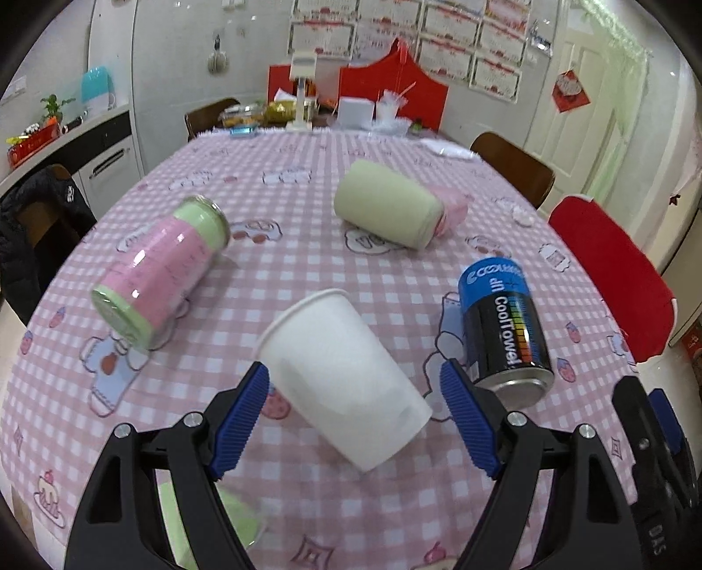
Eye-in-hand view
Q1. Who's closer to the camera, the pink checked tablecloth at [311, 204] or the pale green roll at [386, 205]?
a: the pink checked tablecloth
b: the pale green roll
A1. b: the pale green roll

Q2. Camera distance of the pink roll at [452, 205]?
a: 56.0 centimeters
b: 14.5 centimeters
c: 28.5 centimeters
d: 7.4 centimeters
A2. c: 28.5 centimeters

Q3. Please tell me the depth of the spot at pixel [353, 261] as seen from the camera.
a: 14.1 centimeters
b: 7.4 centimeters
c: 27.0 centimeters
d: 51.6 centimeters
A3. c: 27.0 centimeters

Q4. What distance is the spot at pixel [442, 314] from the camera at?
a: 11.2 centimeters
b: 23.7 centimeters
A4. b: 23.7 centimeters

